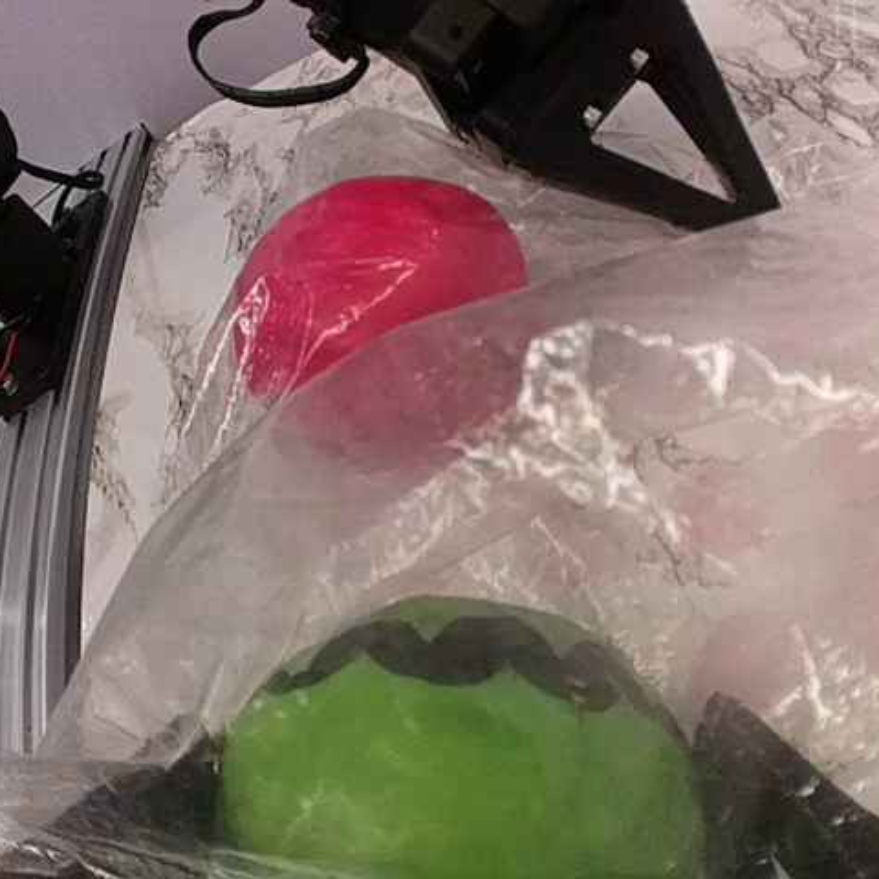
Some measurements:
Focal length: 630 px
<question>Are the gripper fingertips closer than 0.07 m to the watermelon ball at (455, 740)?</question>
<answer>Yes.</answer>
